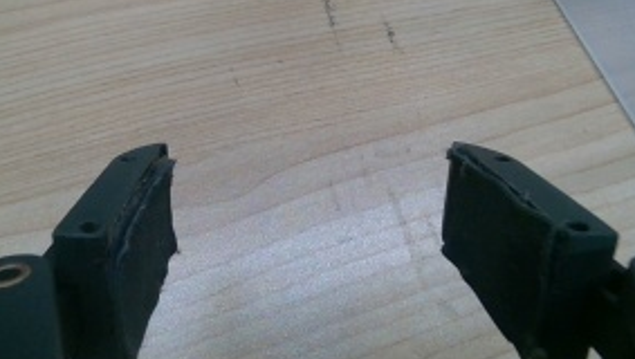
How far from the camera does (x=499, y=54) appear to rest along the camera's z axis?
19.3cm

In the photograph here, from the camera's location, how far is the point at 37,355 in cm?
5.1

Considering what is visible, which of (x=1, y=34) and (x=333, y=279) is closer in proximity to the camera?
(x=333, y=279)

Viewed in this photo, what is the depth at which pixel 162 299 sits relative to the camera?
15.2 cm

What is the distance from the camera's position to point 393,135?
0.178 m

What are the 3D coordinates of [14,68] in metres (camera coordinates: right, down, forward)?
(-0.120, -0.044, 0.177)

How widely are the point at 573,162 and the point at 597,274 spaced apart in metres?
0.115

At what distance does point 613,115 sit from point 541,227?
0.134 meters

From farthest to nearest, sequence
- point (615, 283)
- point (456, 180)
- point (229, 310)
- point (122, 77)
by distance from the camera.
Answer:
1. point (122, 77)
2. point (229, 310)
3. point (456, 180)
4. point (615, 283)

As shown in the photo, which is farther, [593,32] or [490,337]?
[593,32]

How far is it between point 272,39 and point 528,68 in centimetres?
9.8

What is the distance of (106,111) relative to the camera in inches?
6.82

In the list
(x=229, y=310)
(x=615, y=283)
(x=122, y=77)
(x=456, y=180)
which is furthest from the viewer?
(x=122, y=77)

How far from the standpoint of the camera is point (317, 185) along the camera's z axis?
0.169 metres

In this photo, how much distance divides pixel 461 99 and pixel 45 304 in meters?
0.160

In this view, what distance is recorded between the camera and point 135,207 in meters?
0.078

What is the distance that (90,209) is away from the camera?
0.237ft

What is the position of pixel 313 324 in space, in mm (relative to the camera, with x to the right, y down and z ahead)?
(-2, 44, 153)

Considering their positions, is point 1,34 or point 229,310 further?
point 1,34

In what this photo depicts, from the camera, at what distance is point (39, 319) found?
55 millimetres

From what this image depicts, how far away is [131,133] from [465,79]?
12.6 cm

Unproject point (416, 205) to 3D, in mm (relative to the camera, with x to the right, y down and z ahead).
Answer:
(32, 8, 169)

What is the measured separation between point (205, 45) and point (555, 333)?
0.503 ft
